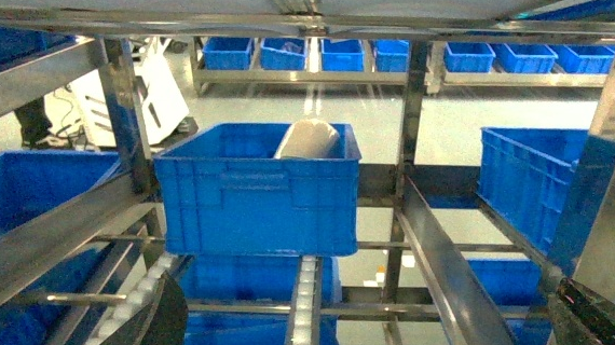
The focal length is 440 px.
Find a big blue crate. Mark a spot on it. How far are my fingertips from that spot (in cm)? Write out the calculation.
Where the fingertips would meet: at (372, 301), depth ≈ 10.0 cm
Big blue crate: at (234, 201), depth ≈ 66.8 cm
Forward = object depth - fingertip depth = 66.8 - 10.0 = 56.8 cm
Right of the fingertips ≈ -16.3 cm
Down from the fingertips ≈ -2.6 cm
Total distance = sqrt(forward^2 + right^2 + down^2) = sqrt(56.8^2 + (-16.3)^2 + (-2.6)^2) = 59.1 cm
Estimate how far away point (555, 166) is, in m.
0.694
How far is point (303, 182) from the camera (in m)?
0.658
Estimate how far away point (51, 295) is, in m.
0.662
